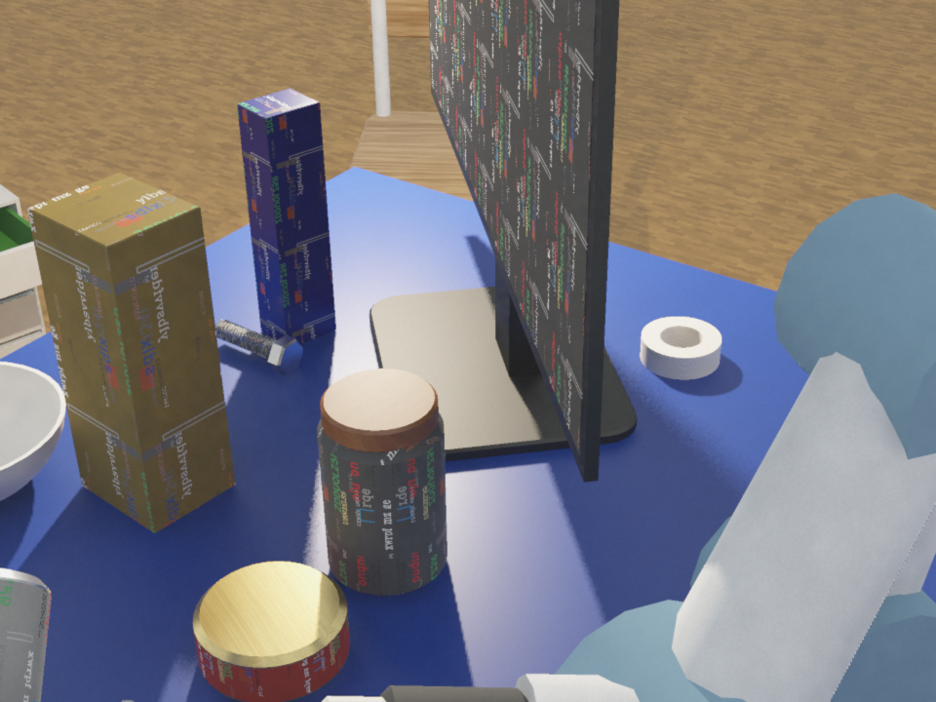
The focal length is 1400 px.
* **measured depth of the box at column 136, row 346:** 81.7 centimetres.
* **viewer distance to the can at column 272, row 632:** 75.5 centimetres.
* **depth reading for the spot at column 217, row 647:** 74.6 centimetres.
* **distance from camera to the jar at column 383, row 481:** 77.9 centimetres.
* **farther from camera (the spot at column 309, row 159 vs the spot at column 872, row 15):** The spot at column 872, row 15.
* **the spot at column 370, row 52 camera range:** 431.9 centimetres.
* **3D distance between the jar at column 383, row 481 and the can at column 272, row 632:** 10.2 centimetres.
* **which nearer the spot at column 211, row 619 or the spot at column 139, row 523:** The spot at column 211, row 619.
